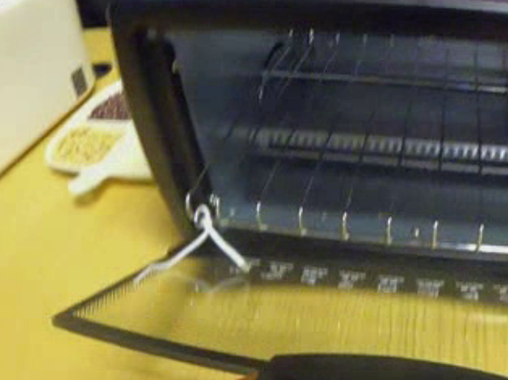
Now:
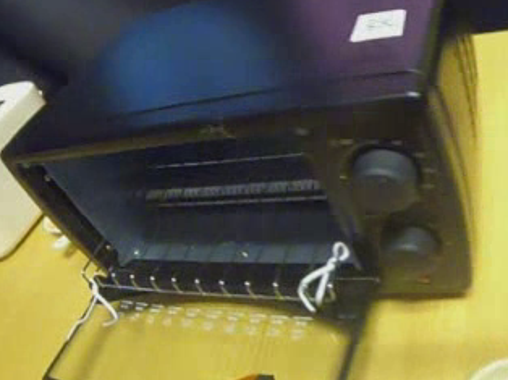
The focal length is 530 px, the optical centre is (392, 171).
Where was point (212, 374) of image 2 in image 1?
out of view
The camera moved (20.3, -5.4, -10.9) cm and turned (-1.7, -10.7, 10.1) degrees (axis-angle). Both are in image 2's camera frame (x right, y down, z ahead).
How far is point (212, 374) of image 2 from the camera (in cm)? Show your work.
In image 1: out of view, so can't triangulate
Estimated depth ≈ 34.1 cm
